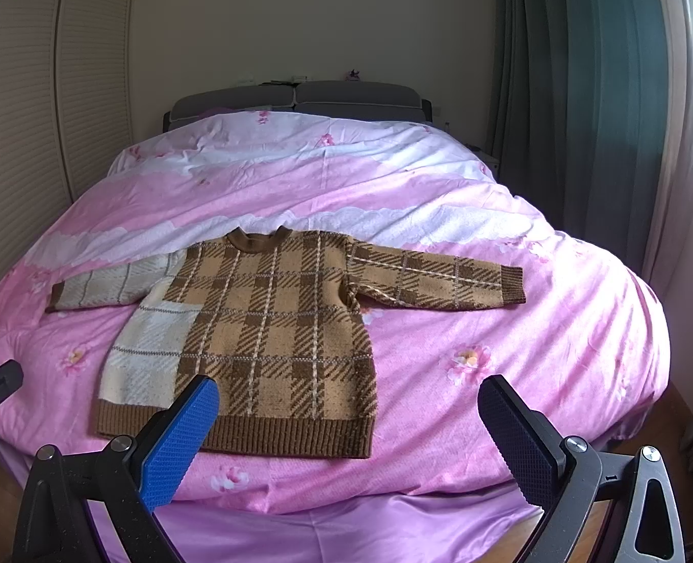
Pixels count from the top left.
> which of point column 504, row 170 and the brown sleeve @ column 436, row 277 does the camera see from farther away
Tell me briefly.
Point column 504, row 170.
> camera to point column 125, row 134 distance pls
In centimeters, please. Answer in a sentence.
That's 185.1 centimeters.
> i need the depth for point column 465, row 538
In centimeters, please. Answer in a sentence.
Its depth is about 26.1 centimeters.
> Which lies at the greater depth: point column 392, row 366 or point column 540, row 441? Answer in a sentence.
Point column 392, row 366 is farther.
